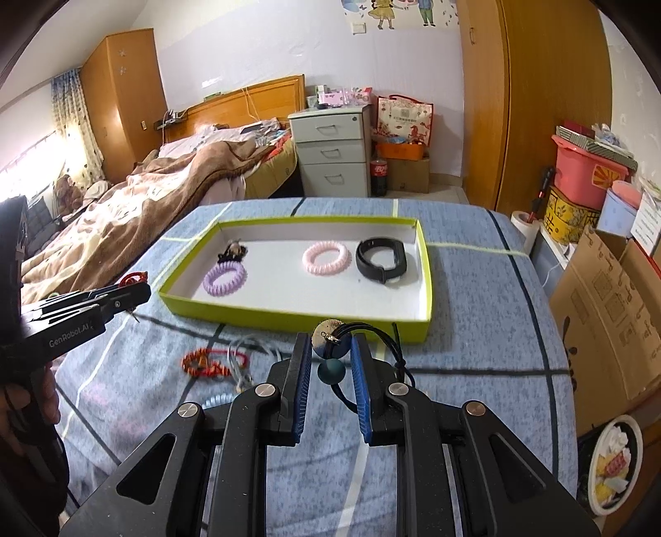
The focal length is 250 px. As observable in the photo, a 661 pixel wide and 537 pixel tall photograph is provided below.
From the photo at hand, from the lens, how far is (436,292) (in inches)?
9.22

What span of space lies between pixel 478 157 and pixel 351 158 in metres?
0.669

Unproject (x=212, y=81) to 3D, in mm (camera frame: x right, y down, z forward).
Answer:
(-940, -1586, 1439)

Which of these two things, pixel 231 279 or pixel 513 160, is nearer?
pixel 231 279

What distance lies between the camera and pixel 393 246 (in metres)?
0.282

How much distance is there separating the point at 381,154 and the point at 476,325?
1.434 meters

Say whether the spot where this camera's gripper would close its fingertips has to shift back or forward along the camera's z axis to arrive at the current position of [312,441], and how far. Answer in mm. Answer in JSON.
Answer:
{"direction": "forward", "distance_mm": 19}

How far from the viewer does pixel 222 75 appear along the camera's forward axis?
1397mm

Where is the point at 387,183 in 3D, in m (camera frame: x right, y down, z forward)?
(0.370, -0.596, 1.501)

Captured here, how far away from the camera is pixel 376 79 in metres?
1.239

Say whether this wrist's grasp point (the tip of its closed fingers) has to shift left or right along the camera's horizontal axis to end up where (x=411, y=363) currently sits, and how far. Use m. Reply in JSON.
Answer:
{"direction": "right", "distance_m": 0.064}

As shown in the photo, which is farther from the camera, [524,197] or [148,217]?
[524,197]

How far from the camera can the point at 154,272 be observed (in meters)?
0.321

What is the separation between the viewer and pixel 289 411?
0.067 meters

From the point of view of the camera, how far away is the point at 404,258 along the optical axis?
0.247m

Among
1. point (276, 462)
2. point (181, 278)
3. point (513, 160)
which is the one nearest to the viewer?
point (276, 462)

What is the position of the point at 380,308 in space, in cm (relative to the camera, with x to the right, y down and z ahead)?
(4.8, 2.8, 22.9)

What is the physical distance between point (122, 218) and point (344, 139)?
1.091 meters

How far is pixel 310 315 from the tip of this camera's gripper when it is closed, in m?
0.066

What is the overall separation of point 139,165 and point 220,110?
84.0 cm

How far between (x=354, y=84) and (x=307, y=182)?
766 mm

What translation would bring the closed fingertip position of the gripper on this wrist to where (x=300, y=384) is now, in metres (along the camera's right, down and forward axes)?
(-0.010, -0.001, -0.050)

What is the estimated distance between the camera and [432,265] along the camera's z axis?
262mm

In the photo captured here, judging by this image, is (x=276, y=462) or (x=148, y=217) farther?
(x=148, y=217)

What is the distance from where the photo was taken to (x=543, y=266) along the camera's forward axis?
73.6cm

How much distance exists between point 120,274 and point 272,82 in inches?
61.73

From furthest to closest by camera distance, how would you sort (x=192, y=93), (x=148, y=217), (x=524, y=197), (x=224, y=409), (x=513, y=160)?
(x=192, y=93)
(x=524, y=197)
(x=513, y=160)
(x=148, y=217)
(x=224, y=409)
